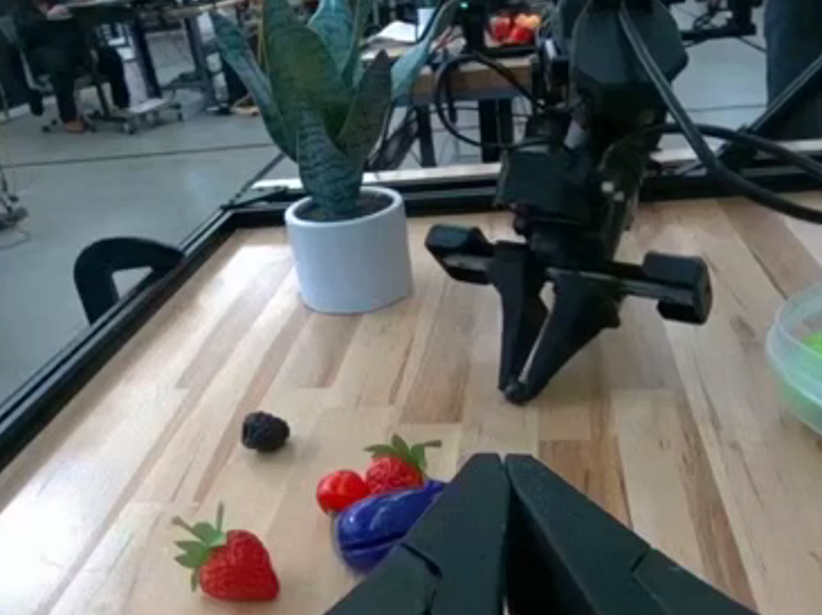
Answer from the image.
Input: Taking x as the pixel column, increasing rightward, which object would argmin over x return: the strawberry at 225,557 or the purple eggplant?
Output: The strawberry
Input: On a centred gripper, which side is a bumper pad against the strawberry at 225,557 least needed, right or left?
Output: Right
